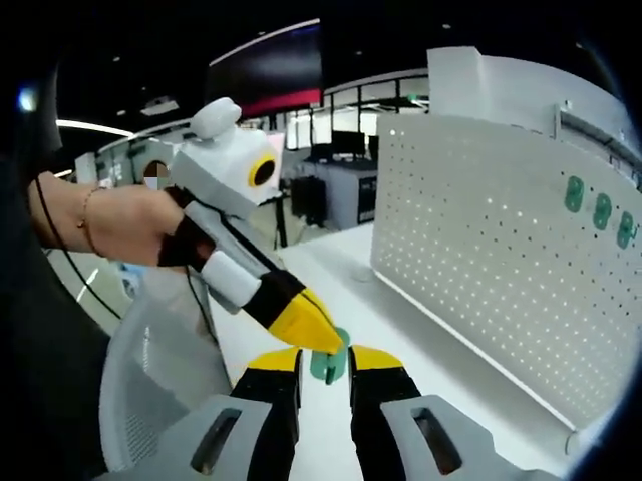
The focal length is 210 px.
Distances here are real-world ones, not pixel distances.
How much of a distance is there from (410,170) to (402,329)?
11.66 inches

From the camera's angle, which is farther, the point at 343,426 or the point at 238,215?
the point at 343,426

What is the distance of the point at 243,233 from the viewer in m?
0.155

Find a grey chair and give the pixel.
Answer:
(150, 390)

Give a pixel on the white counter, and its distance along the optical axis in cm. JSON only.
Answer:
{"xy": [401, 341], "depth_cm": 34.1}

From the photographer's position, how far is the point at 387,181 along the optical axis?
0.406 meters

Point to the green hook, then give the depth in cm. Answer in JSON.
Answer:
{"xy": [328, 363], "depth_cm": 12.8}

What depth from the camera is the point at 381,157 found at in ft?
1.306

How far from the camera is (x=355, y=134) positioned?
2.652 meters

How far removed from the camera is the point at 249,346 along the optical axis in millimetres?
332

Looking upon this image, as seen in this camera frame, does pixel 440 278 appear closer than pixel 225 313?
Yes

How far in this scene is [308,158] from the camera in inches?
110.22

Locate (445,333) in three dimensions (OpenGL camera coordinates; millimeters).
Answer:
(235, -165, -342)

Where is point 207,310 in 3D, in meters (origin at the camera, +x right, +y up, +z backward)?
(-0.278, -0.146, -0.432)

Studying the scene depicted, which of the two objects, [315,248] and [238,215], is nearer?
[238,215]

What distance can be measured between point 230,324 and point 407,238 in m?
0.391

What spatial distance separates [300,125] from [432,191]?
18.782 feet

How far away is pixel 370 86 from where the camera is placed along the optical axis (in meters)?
3.341

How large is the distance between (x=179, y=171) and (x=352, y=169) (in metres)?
2.249

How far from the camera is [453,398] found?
0.222 metres
